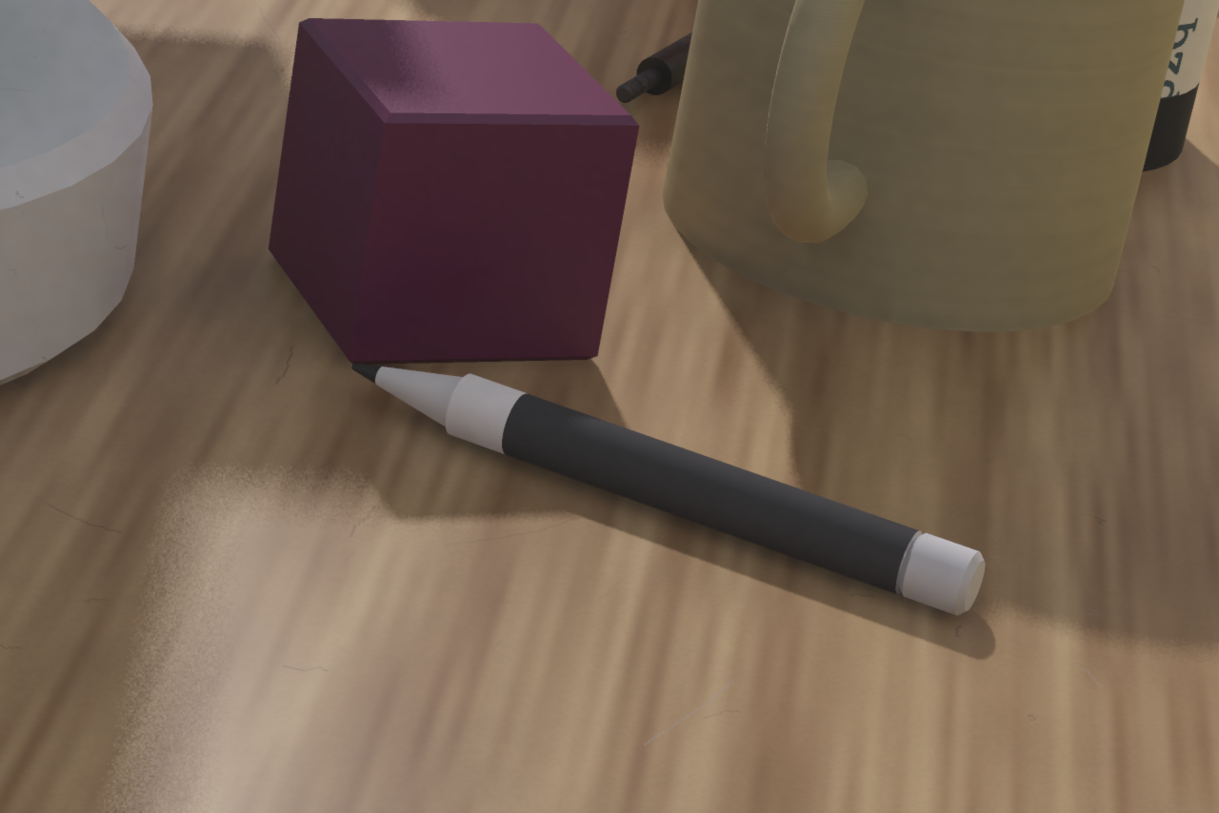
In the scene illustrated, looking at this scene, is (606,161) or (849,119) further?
(849,119)

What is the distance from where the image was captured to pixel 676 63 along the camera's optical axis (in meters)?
0.657

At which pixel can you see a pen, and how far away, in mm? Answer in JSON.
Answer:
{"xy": [693, 486], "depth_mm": 492}

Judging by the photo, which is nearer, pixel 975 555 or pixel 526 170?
pixel 975 555

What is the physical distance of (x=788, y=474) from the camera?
1.697ft

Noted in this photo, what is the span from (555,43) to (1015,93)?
0.075m

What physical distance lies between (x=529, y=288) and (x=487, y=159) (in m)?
0.024

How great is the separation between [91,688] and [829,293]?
186 millimetres

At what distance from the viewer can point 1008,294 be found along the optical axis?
22.75 inches

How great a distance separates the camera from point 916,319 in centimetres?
57.6

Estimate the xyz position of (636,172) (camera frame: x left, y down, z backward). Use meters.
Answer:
(-0.005, -0.042, -0.619)

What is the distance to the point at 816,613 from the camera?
0.479m

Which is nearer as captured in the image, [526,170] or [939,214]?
[526,170]

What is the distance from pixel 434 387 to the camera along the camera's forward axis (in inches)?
19.96

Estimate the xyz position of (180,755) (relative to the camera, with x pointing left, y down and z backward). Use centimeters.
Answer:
(5.2, 4.2, -41.8)

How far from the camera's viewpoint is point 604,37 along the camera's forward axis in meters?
0.683

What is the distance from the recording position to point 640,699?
1.474 ft

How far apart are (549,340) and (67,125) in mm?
84
